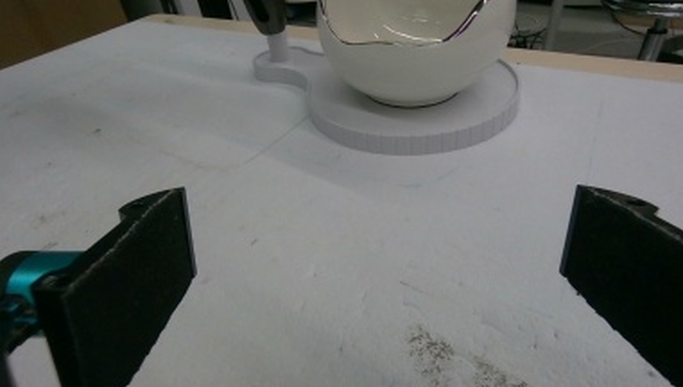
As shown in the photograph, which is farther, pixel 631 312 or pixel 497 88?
pixel 497 88

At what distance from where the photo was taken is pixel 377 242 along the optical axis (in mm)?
202

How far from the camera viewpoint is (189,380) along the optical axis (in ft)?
0.506

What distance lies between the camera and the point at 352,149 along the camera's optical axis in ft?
0.887

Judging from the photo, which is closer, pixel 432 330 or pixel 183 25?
pixel 432 330

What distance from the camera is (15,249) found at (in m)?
0.226

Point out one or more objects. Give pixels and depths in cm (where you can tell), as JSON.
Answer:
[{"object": "post", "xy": [278, 47], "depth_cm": 37.1}, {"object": "bowl", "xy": [416, 40]}]

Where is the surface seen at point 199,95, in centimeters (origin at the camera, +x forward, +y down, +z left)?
(37.0, -9.4, 13.6)

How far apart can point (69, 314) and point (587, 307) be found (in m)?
0.180

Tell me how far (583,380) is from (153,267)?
0.149 metres

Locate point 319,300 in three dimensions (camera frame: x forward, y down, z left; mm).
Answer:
(178, 49, 10)

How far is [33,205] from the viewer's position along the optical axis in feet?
0.853

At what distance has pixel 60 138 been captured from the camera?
0.333 m

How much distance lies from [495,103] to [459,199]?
0.302 feet

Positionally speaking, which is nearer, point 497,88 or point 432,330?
point 432,330

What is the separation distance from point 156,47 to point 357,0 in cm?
33.9

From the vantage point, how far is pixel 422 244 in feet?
0.649

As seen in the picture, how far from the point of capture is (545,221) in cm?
20.2
